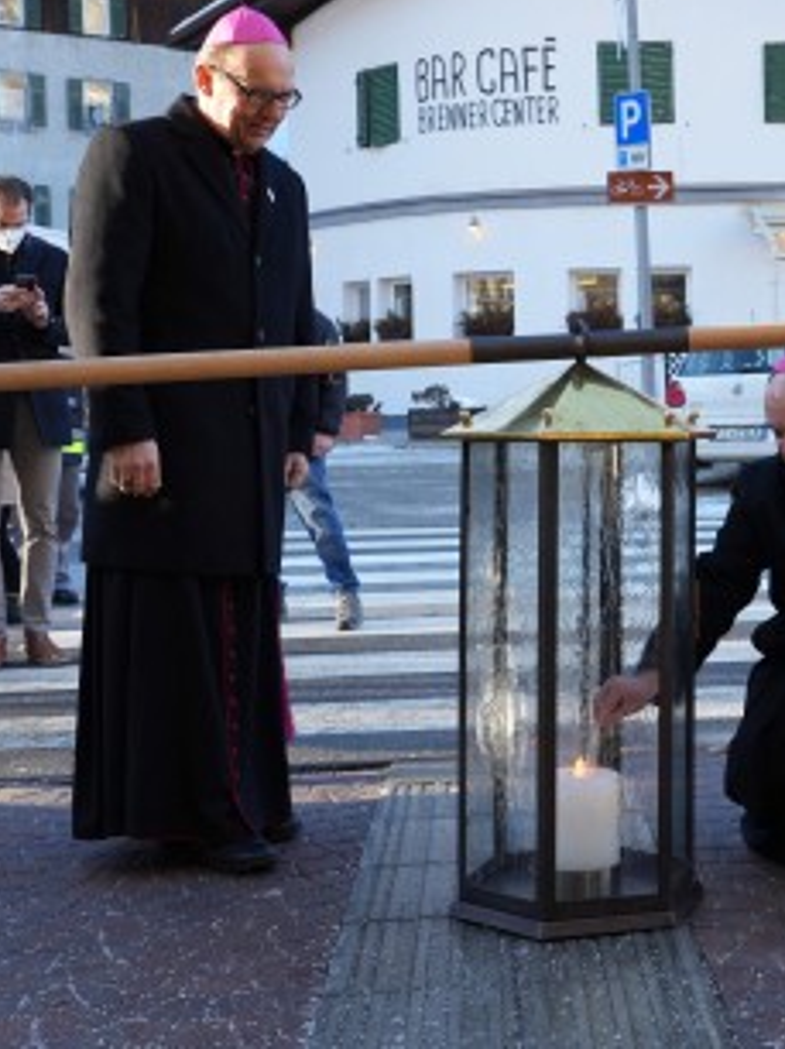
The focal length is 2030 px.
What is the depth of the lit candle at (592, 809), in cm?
430.5
